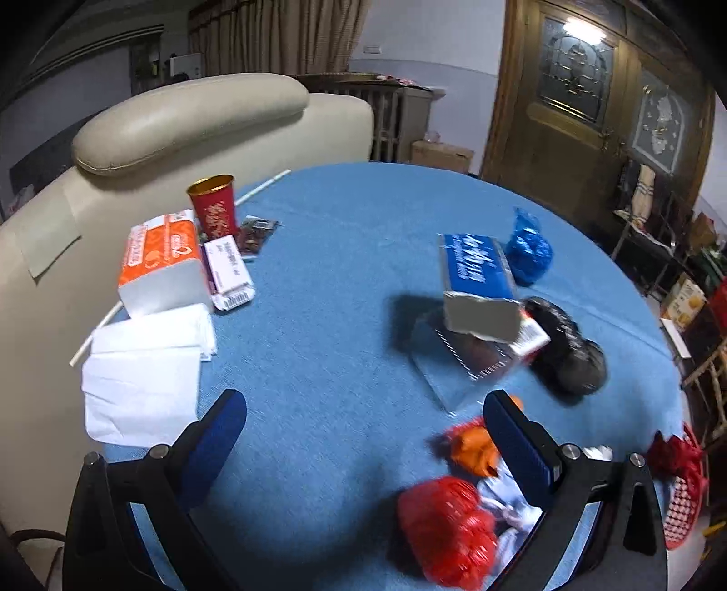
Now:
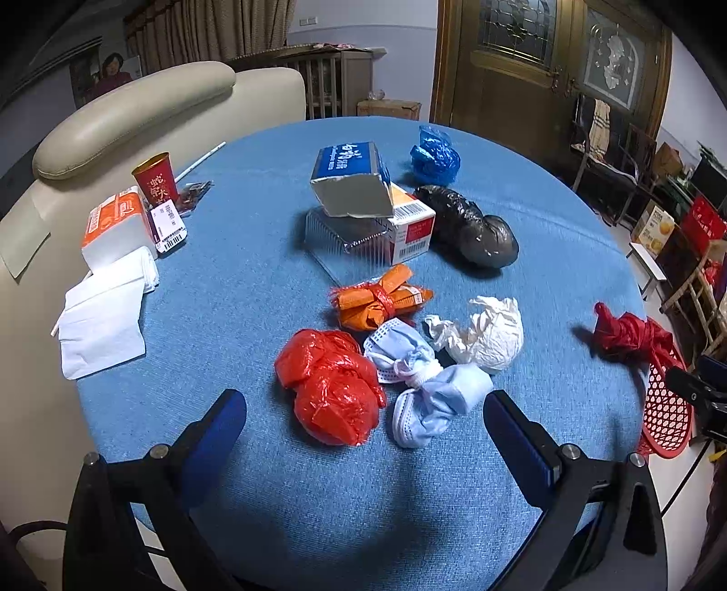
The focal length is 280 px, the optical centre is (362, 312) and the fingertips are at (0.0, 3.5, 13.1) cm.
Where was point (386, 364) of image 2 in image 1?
[495, 507]
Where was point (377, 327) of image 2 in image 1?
[496, 473]
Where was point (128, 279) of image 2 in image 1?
[179, 343]
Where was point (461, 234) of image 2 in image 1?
[565, 362]
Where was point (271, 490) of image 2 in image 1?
out of view
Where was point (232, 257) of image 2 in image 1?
[314, 340]
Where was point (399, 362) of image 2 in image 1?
[510, 509]
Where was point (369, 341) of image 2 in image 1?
[483, 485]
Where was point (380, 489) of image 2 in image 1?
out of view
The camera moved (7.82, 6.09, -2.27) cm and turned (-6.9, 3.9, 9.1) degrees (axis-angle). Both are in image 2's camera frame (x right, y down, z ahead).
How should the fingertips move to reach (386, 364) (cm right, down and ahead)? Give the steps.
Same point in image 1: (495, 507)
Lens distortion: too large to triangulate
Estimated depth ≈ 17.1 cm
Right of the camera = (x − centre x) × depth / focal length = (386 − 362) × 17.1 / 280 = 1.5 cm
Down from the camera = (y − centre y) × depth / focal length = (364 − 312) × 17.1 / 280 = 3.2 cm
From the fingertips = (right, down, depth) − fingertips = (1.5, 3.2, 17.1) − (0.0, 3.5, 13.1) = (1.5, -0.3, 4.0) cm
Would closing now pinch that exact spot? no
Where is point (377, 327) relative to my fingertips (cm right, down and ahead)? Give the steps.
Same point in image 1: (496, 473)
Lens distortion: too large to triangulate
Estimated depth ≈ 18.8 cm
Right of the camera = (x − centre x) × depth / focal length = (377 − 362) × 18.8 / 280 = 1.0 cm
Down from the camera = (y − centre y) × depth / focal length = (327 − 312) × 18.8 / 280 = 1.0 cm
From the fingertips = (right, down, depth) − fingertips = (1.0, 1.0, 18.8) − (0.0, 3.5, 13.1) = (1.0, -2.5, 5.7) cm
Would closing now pinch that exact spot? no
